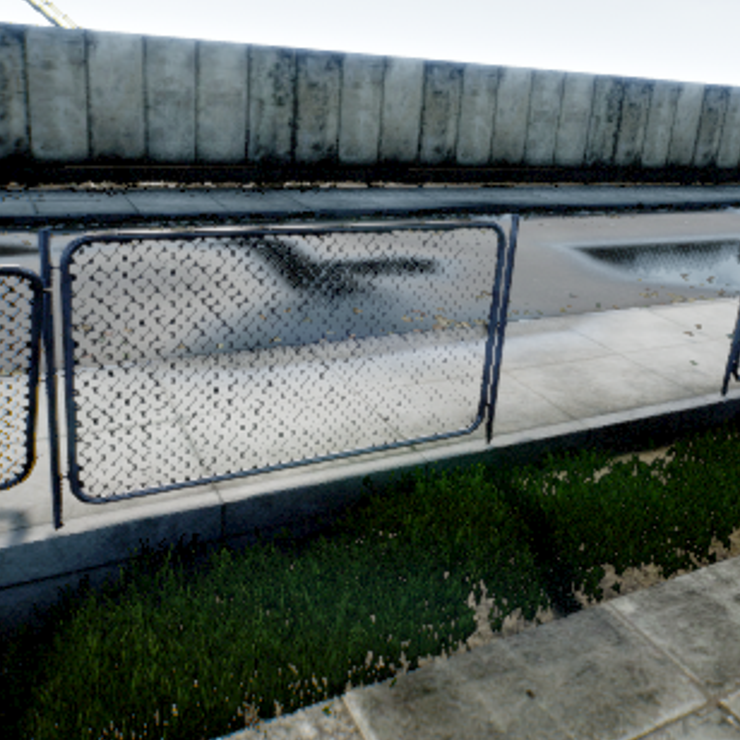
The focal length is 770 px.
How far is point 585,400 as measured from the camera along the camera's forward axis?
8510 millimetres

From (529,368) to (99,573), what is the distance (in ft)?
17.3

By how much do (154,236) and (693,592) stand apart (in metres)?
4.55

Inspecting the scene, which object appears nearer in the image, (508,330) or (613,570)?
(613,570)

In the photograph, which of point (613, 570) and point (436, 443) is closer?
point (613, 570)

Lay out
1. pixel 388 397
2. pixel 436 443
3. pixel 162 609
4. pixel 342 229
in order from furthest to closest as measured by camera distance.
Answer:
pixel 388 397
pixel 436 443
pixel 342 229
pixel 162 609

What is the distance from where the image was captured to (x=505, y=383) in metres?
8.80

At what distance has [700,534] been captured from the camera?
20.8 ft

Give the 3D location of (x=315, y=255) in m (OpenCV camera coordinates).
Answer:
(-0.97, -2.19, 14.13)

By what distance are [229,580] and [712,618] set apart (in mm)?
3349

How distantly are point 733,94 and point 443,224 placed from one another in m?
24.1

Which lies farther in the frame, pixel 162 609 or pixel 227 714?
pixel 162 609

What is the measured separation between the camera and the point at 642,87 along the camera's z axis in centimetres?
2340

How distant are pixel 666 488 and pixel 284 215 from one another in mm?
11603

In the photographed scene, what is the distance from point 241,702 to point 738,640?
3.19 m

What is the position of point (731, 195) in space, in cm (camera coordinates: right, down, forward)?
(1183, -576, 2396)

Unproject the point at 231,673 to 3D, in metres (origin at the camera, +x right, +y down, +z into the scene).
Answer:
(-0.82, 1.81, 5.01)

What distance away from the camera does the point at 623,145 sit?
2396cm

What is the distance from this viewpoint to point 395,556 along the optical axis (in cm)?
588

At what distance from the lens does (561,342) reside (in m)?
10.2

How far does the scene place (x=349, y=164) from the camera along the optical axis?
20.1m

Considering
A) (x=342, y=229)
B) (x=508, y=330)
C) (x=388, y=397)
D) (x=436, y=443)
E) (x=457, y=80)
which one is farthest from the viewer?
(x=457, y=80)

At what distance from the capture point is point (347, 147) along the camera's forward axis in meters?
19.9
